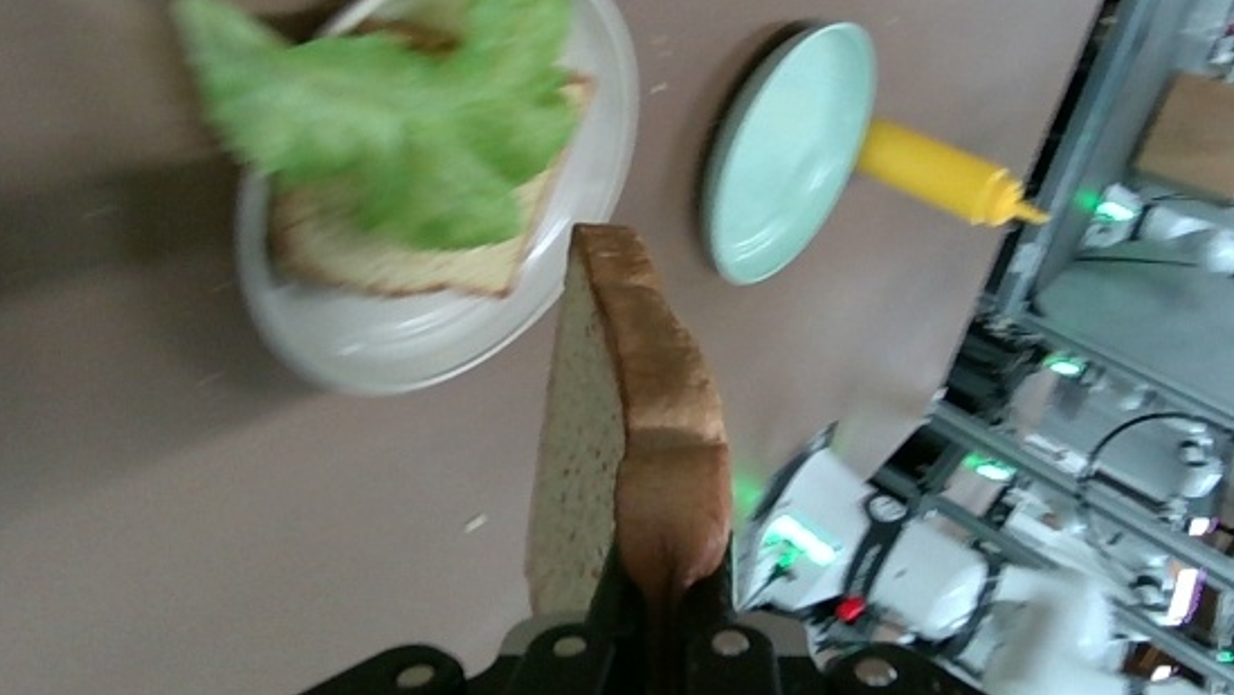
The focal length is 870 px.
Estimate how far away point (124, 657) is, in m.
0.359
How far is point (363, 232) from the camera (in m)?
0.336
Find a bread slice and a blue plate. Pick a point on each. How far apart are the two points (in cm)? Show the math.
Bread slice: at (320, 246), depth ≈ 32.6 cm
Blue plate: at (794, 129), depth ≈ 65.8 cm
Gap across the image ≈ 22.3 cm
Depth gap = 65.8 − 32.6 = 33.2 cm
Distance = √(gap across the image² + depth gap²) = √(22.3² + 33.2²) = 40.0 cm
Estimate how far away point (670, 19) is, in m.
0.484
